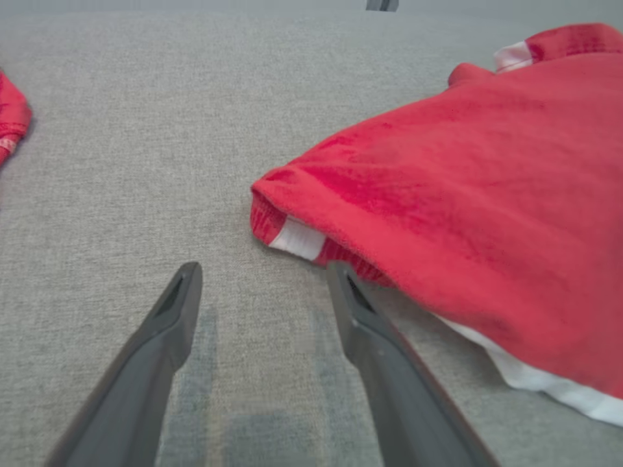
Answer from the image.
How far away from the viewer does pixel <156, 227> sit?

About 14.7 cm from the camera.

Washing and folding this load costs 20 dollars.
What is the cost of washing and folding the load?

20 dollars

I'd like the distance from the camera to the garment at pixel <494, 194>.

Around 13.0 cm.

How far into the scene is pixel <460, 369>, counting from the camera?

About 14.1 cm.

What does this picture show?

Two dark gripper fingers point toward a red fabric item with white trim lying on a grey surface, with a bit more red fabric at the left edge.

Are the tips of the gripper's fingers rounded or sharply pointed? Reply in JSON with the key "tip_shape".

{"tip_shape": "rounded"}

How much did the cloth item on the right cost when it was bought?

Can't tell from the photo

